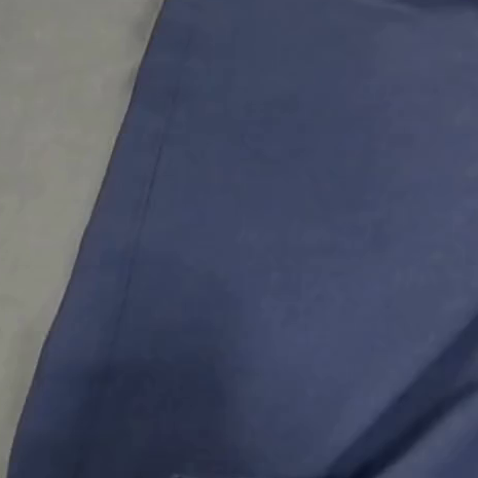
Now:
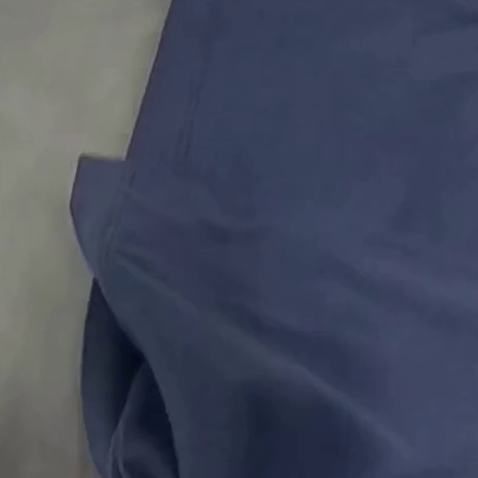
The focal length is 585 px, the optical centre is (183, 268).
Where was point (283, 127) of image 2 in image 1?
[209, 167]
